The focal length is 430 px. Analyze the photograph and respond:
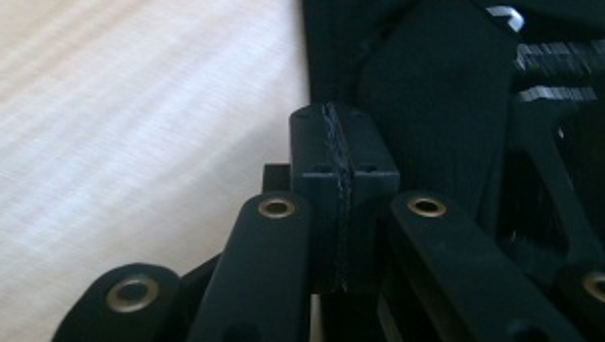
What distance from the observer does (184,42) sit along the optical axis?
0.124m

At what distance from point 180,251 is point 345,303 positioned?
44mm

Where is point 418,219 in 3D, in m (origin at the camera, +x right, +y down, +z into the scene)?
(0.020, 0.008, 0.074)

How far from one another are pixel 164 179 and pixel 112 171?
0.54 inches

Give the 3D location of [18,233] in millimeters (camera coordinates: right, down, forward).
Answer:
(-70, 16, 106)

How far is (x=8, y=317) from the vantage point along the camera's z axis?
0.102 m

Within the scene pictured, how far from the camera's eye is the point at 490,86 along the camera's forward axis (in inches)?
4.60

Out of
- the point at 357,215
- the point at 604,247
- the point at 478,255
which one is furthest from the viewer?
the point at 604,247

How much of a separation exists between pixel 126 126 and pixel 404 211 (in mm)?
79

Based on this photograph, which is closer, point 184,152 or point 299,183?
point 299,183

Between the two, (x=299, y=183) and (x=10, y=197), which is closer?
(x=299, y=183)

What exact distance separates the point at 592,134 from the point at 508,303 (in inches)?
3.35

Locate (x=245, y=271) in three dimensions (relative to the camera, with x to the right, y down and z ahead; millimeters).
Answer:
(-8, 14, 62)

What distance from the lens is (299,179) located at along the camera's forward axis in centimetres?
8.4

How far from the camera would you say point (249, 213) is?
0.076 meters

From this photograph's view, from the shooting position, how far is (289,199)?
0.081 metres

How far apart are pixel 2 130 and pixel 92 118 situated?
0.075 ft

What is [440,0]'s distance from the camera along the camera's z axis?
12.7 centimetres

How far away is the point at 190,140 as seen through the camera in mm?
117

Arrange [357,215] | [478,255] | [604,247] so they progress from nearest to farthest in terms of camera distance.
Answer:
[478,255] < [357,215] < [604,247]

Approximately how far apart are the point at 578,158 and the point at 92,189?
0.417 feet

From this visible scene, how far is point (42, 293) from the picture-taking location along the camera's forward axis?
4.09 inches

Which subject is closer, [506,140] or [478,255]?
[478,255]
